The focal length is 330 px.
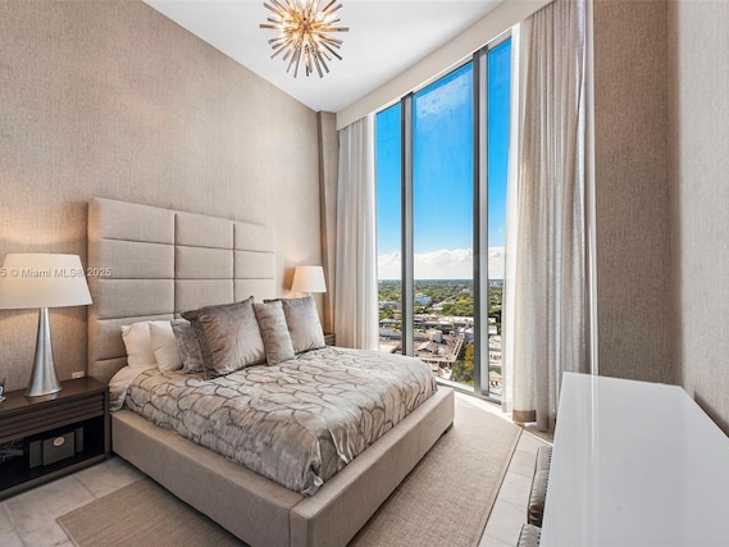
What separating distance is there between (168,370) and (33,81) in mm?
2057

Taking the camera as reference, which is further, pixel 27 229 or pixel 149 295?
pixel 149 295

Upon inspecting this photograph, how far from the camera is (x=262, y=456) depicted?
4.66 feet

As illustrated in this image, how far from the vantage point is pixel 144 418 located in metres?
2.01

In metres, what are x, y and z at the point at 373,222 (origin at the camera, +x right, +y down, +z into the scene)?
(0.11, -0.63, 4.10)

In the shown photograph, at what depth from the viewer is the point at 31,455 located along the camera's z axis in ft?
6.13

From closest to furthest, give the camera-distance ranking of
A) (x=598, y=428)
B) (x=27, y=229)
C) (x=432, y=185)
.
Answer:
1. (x=598, y=428)
2. (x=27, y=229)
3. (x=432, y=185)

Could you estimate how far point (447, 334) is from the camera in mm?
3546

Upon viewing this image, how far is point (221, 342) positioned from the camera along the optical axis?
2.18 metres

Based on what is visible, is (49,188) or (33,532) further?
(49,188)

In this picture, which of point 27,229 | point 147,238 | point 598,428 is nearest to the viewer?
point 598,428

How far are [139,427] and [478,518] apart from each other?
75.5 inches

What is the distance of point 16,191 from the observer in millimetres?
2028

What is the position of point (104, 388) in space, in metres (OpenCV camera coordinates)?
(-1.64, 0.73, 2.07)

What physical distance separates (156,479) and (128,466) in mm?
428

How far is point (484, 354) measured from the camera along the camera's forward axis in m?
3.17

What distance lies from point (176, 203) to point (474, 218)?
272 centimetres

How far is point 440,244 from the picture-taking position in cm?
360

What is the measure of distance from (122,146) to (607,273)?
10.8ft

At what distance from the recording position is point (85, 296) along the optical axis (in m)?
1.99

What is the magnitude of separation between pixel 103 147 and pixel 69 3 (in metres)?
0.96

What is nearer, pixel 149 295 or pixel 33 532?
pixel 33 532

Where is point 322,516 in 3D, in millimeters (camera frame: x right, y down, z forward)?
(-162, 923, 1262)
